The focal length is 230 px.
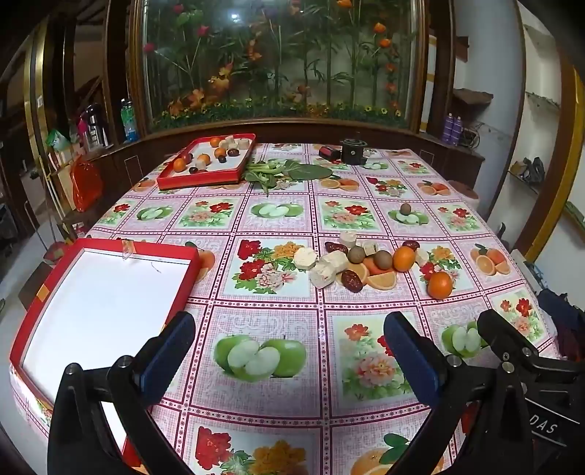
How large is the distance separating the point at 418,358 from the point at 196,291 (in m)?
0.22

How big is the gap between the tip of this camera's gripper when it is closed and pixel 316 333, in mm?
88

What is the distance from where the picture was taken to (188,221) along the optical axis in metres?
0.33

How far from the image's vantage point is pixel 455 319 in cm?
20.6

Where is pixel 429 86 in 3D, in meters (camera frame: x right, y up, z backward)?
(0.927, 1.068, -0.994)

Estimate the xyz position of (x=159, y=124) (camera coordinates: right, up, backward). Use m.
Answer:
(-0.794, 0.751, -1.059)

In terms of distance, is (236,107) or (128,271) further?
(236,107)

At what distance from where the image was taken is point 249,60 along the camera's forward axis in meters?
0.90

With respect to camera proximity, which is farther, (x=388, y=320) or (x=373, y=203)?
(x=373, y=203)

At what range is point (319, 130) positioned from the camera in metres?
1.11

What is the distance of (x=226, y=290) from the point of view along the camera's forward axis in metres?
0.23

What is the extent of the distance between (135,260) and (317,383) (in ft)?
0.86

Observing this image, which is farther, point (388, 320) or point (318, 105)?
point (318, 105)

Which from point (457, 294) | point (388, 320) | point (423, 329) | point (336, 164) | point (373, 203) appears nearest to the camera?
point (388, 320)

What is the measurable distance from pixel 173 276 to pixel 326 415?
216 millimetres

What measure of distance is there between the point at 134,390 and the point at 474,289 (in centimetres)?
36.2

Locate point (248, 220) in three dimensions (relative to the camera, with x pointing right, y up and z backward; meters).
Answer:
(-0.063, 0.040, -0.335)

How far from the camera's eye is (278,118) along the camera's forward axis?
1117 mm

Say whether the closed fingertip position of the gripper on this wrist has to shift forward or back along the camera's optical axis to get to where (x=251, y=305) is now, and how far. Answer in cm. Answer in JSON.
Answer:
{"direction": "forward", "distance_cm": 9.1}

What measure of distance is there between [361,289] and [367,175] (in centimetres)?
36.0

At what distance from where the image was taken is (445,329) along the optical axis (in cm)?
19.8

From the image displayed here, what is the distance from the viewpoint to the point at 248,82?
986 mm

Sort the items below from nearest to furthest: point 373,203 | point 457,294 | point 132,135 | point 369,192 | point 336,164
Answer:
point 457,294, point 373,203, point 369,192, point 336,164, point 132,135

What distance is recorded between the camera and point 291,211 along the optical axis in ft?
1.18

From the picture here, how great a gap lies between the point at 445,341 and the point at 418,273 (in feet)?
0.34

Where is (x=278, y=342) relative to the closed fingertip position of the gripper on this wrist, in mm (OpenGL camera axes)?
(-10, -51, -62)

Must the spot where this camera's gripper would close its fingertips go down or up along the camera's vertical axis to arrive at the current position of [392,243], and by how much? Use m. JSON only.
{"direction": "up", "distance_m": 0.041}
